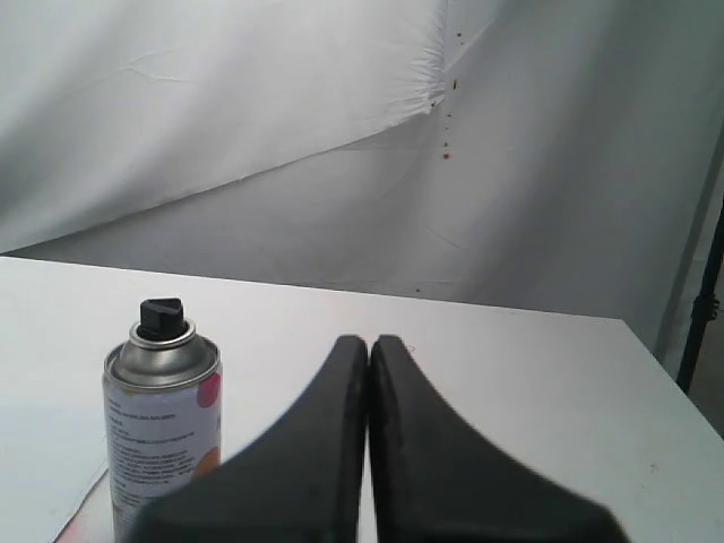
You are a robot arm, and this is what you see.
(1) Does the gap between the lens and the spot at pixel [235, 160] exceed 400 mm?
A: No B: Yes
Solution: B
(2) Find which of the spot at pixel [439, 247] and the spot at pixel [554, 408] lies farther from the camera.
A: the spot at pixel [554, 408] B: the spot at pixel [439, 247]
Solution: B
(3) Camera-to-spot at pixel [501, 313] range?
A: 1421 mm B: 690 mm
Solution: B
